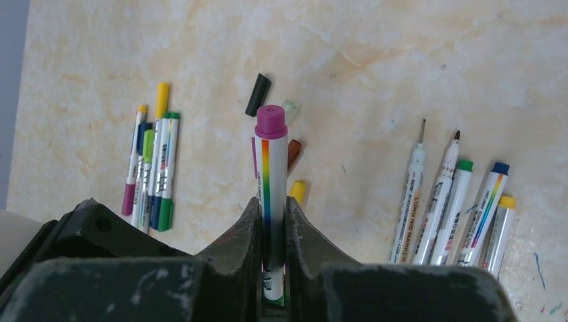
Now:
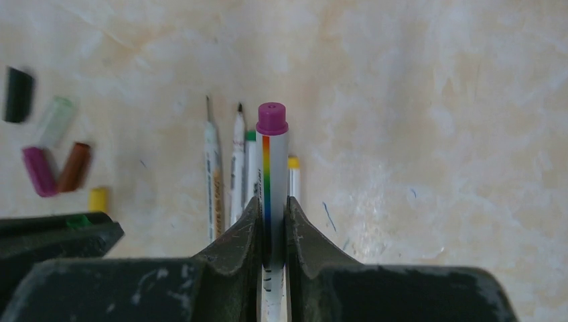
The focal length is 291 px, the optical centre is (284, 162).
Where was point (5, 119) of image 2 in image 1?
[246, 112]
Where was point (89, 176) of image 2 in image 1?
[295, 169]
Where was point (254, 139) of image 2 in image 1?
[466, 169]
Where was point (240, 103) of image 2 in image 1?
[458, 130]
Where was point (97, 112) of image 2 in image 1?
[314, 117]
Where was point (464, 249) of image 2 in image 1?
out of view
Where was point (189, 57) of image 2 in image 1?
[412, 79]
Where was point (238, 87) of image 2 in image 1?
[458, 114]
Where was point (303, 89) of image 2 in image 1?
[538, 126]
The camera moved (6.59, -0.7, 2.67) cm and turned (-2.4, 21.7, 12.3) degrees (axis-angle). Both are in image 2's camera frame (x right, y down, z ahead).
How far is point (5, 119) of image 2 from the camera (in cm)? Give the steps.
Same point in image 1: (246, 112)
Lens distortion: small
Without the rotation = (246, 112) rotated by (2.4, -21.7, -12.3) degrees = (108, 115)
Parallax in x = 108 - 5 = 103 px
Pixels from centre = 108 - 284 = -176 px
Depth = (focal length × move right - pixels from centre × move ahead) / parallax = (291 × 6.59 - (-176) × 2.67) / 103 = (1917.69 - (-469.92)) / 103 = 2387.61 / 103 = 23.2 cm
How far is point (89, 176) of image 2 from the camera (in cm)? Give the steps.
Same point in image 1: (295, 169)
Lens distortion: small
Without the rotation = (295, 169) rotated by (2.4, -21.7, -12.3) degrees = (182, 167)
Parallax in x = 182 - 89 = 93 px
Pixels from centre = 182 - 284 = -102 px
Depth = (focal length × move right - pixels from centre × move ahead) / parallax = (291 × 6.59 - (-102) × 2.67) / 93 = (1917.69 - (-272.34)) / 93 = 2190.03 / 93 = 23.5 cm
